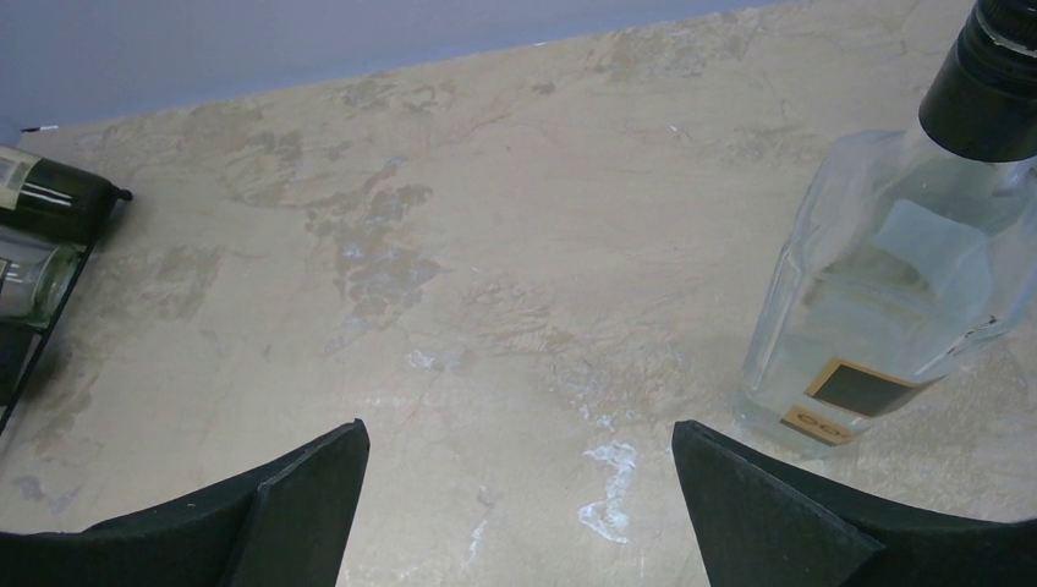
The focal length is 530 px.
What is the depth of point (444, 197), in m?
0.473
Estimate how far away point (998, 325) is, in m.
0.149
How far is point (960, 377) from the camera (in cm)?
31.4
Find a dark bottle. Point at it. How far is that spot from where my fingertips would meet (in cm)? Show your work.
Where the fingertips would meet: at (519, 431), depth ~ 14.6 cm
Dark bottle: at (59, 198), depth ~ 49.6 cm
Ahead = object depth - fingertip depth = 49.6 - 14.6 = 35.0 cm
Right of the fingertips ~ -44.1 cm
Down from the fingertips ~ -13.2 cm
Total distance = sqrt(ahead**2 + right**2 + down**2) = sqrt(35.0**2 + (-44.1)**2 + (-13.2)**2) = 57.8 cm
